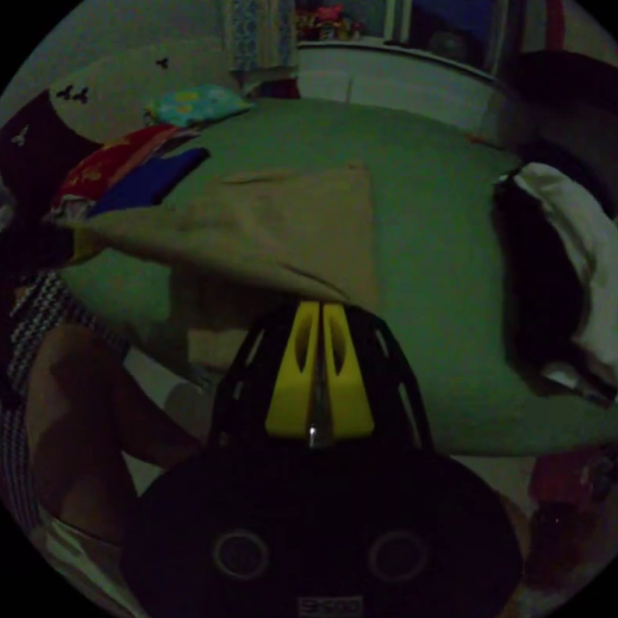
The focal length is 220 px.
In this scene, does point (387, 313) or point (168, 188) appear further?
point (168, 188)

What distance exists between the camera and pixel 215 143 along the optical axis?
673 mm

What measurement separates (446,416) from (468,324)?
12.8 centimetres

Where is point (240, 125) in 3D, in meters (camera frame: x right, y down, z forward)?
(-0.345, -0.868, 0.809)

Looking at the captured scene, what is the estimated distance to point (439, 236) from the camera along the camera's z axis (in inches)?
12.75

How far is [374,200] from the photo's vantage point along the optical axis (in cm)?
38.0

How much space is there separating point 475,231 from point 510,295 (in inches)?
5.65

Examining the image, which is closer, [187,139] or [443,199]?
[443,199]

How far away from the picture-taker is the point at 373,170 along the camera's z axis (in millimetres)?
439

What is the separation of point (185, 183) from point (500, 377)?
2.618 ft

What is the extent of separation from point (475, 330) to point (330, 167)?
0.456 m

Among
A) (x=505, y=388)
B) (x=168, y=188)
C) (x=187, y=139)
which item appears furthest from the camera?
(x=187, y=139)

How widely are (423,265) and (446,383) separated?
0.176 metres

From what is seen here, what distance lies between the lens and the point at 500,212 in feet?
1.127

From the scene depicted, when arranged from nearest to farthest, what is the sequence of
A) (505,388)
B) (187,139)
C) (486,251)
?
(505,388) → (486,251) → (187,139)

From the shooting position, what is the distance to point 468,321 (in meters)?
0.256

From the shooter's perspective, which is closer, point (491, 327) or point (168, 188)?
point (491, 327)

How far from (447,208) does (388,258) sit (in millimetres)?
205

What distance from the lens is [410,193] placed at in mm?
387

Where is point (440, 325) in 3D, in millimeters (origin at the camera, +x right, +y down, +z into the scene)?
(176, 23, 259)

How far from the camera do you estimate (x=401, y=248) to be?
12.57 inches

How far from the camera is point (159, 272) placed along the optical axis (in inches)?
13.56

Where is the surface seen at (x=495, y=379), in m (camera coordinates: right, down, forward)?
(0.251, 0.097, 0.221)
